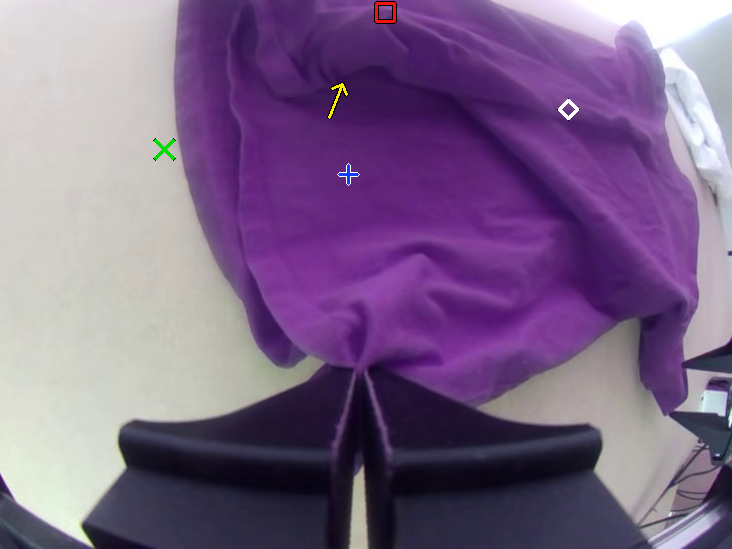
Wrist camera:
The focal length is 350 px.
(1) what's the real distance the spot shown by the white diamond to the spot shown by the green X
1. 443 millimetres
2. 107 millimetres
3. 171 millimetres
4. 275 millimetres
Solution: 4
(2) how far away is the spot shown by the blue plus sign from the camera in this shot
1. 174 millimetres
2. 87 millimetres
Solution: 1
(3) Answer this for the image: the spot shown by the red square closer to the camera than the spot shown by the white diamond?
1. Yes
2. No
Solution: 1
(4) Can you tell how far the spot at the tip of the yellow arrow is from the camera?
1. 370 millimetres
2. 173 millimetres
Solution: 2
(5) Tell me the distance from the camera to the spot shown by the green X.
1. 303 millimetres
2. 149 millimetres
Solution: 2
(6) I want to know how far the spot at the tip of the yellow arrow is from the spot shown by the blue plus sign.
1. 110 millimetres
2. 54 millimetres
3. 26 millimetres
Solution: 2
